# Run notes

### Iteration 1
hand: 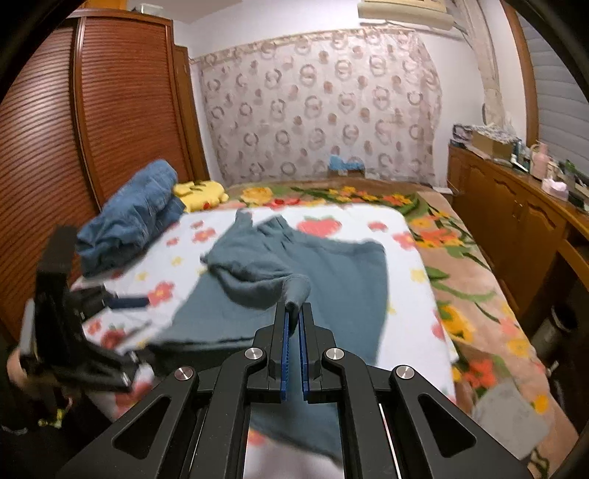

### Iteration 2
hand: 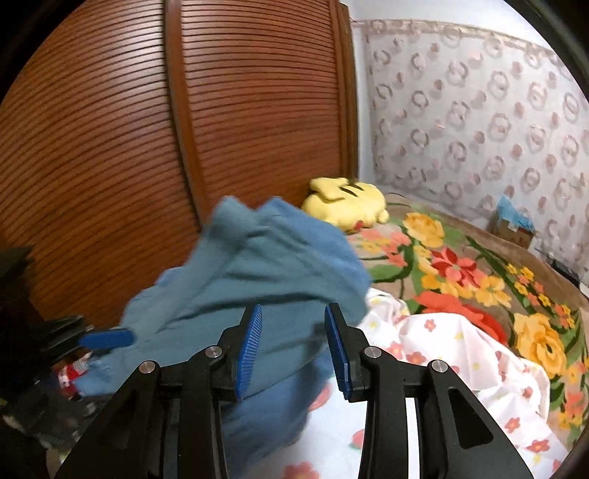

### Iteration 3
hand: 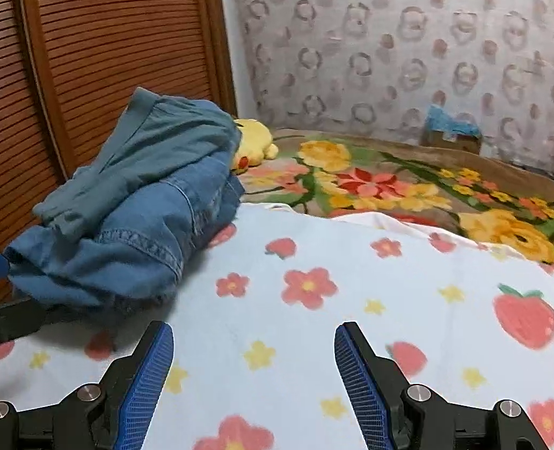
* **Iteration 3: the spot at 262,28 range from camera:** 6 feet
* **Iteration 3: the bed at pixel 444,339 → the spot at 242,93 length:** 8 feet
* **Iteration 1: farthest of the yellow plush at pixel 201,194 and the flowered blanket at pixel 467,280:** the yellow plush
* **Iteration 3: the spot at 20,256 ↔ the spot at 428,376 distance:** 1 foot
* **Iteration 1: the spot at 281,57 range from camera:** 5 feet
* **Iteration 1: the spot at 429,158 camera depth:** 6 feet
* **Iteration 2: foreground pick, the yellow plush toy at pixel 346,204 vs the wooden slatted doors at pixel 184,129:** the wooden slatted doors
